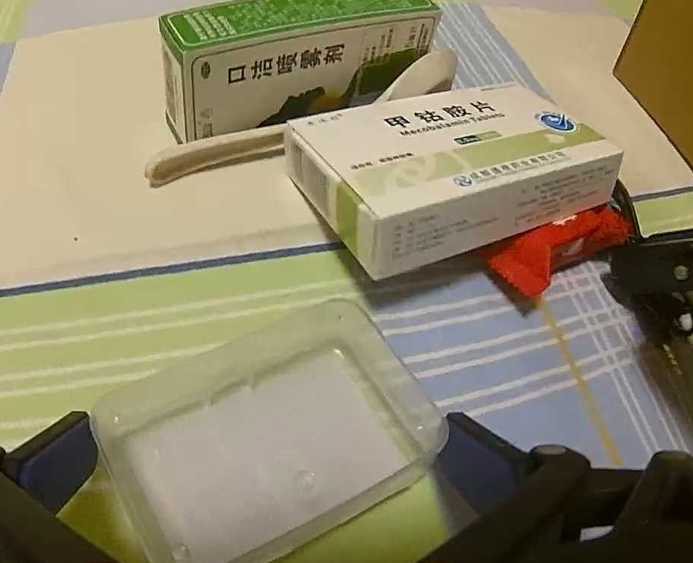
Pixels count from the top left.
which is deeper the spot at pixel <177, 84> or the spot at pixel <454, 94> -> The spot at pixel <454, 94>
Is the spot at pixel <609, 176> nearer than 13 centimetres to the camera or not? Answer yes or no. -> No
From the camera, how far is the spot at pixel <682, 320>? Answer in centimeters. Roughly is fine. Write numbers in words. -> Twenty-one centimetres
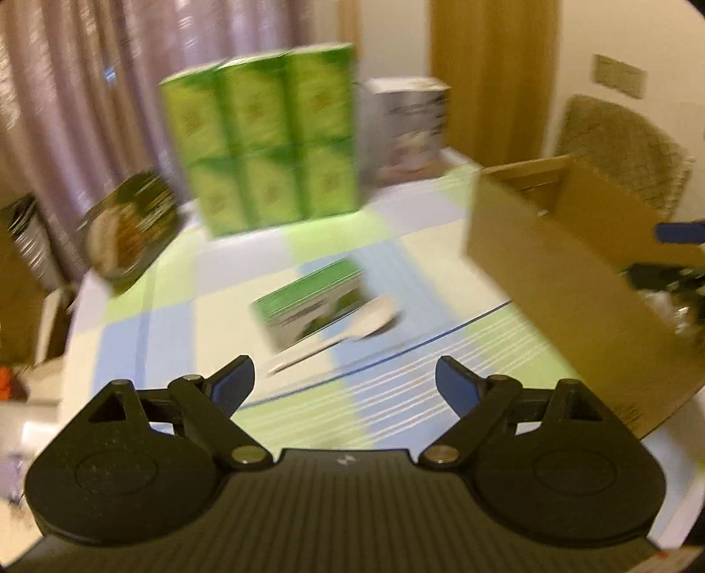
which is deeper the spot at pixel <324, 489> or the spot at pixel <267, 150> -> The spot at pixel <267, 150>
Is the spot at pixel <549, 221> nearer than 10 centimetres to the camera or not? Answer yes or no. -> No
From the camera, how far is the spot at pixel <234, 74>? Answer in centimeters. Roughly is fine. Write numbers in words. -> Thirty-two centimetres
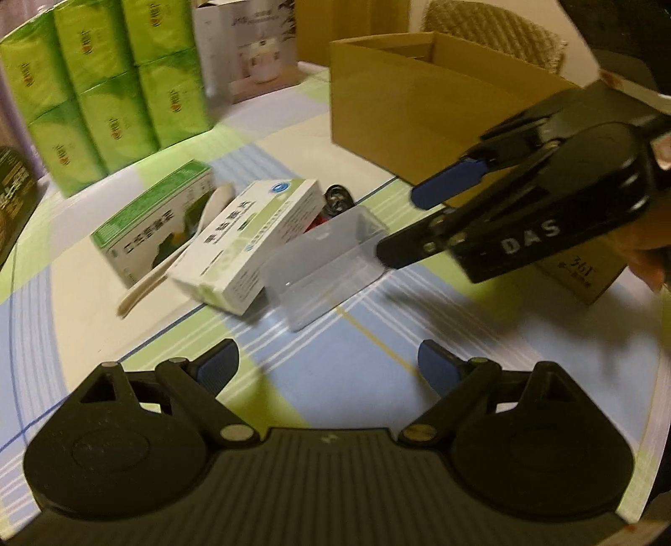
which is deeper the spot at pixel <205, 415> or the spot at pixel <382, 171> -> The spot at pixel <382, 171>
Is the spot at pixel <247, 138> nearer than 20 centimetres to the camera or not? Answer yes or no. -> No
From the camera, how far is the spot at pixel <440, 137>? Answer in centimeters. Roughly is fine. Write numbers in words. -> Twenty-four centimetres
